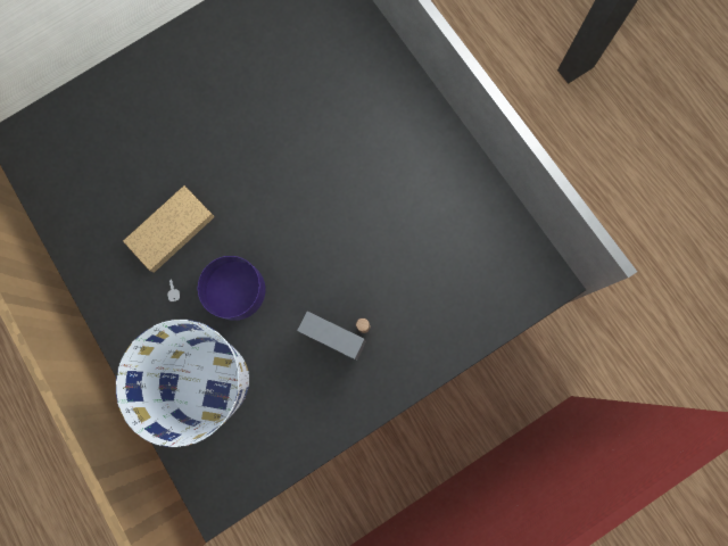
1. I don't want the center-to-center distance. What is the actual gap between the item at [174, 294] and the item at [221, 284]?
0.06 m.
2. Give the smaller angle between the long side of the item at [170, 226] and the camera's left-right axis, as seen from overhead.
44 deg.
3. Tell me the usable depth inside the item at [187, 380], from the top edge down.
0.19 m.
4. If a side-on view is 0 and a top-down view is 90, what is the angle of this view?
79 deg.
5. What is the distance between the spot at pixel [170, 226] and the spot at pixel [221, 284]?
0.17 m.
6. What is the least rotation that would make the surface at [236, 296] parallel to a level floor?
0 deg.
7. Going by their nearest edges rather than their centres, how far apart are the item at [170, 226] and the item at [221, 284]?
0.09 m.
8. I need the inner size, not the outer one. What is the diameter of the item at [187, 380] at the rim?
0.23 m.
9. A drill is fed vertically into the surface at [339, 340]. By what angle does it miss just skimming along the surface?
90 deg.
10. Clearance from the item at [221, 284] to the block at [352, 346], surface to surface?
0.11 m.
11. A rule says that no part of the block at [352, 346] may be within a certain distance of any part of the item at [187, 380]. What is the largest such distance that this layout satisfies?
0.13 m.
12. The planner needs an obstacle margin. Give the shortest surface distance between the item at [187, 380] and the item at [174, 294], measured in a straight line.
0.11 m.
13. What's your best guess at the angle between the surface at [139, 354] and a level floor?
81 deg.
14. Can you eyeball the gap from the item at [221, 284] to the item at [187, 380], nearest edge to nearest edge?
0.04 m.
